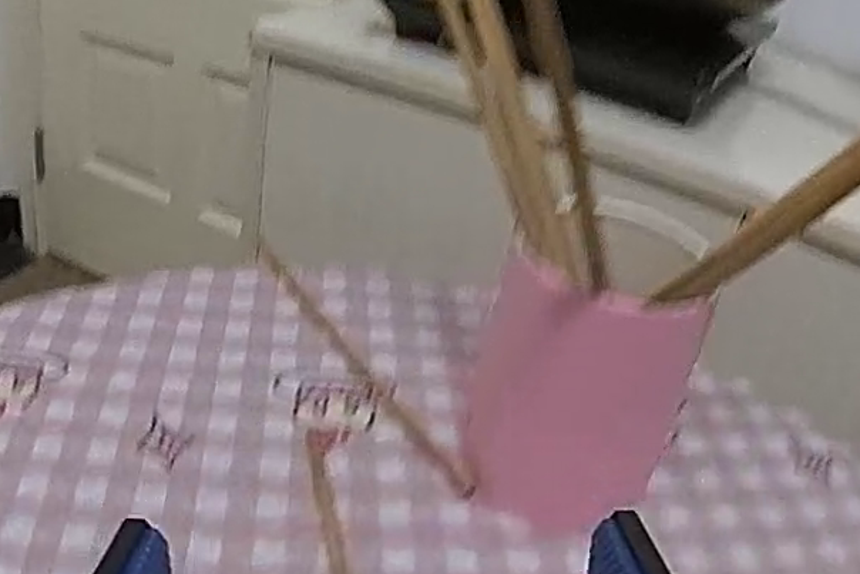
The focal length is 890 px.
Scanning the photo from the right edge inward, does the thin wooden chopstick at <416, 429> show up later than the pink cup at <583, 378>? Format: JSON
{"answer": "yes"}
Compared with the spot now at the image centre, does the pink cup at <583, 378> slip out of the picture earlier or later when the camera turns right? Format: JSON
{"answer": "later"}
